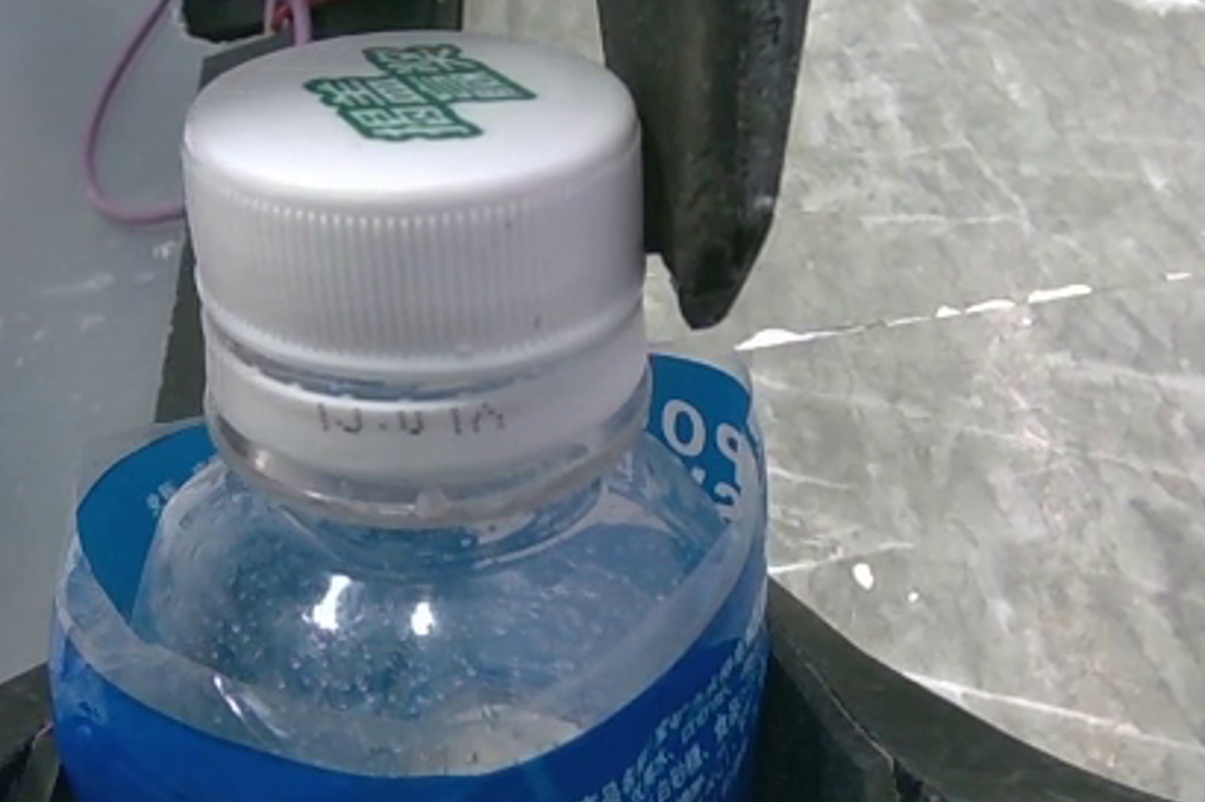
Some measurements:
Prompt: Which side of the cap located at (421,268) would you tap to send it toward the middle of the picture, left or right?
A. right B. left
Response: B

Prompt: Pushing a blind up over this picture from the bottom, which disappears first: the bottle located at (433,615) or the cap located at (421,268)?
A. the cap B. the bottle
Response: B

